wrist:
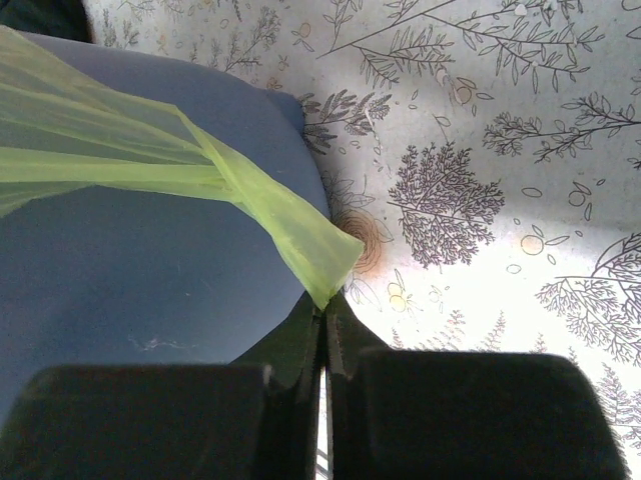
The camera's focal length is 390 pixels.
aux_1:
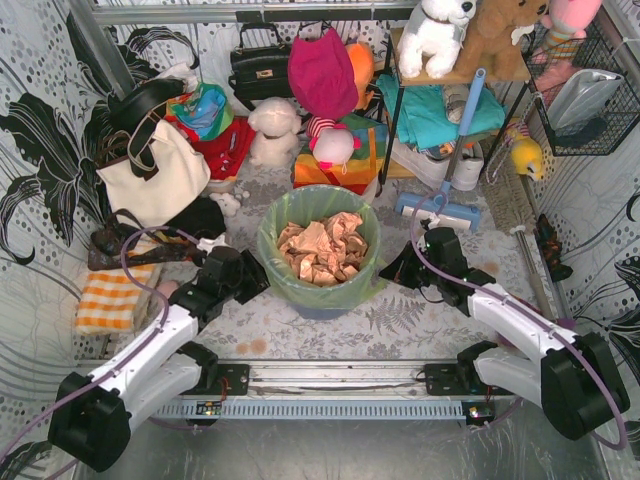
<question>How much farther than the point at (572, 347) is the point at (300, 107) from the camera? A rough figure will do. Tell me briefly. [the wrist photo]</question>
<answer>3 inches, approximately.</answer>
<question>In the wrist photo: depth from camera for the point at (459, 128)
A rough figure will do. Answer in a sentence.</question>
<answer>I'd estimate 7 inches.</answer>
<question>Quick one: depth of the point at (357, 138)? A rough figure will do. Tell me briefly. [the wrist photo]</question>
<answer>Looks like 9 inches.</answer>
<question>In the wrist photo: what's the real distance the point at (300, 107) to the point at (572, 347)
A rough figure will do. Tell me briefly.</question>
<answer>Close to 7 inches.</answer>
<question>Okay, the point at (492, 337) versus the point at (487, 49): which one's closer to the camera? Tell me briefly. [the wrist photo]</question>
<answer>The point at (487, 49), I think.</answer>
